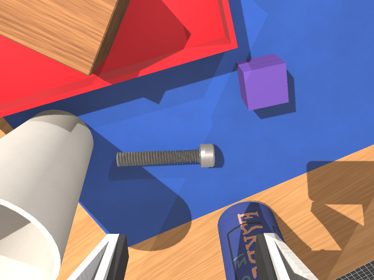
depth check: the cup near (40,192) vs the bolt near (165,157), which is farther bolt
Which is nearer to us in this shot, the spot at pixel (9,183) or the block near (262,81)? spot at pixel (9,183)
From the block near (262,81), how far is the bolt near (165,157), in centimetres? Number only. 9.3
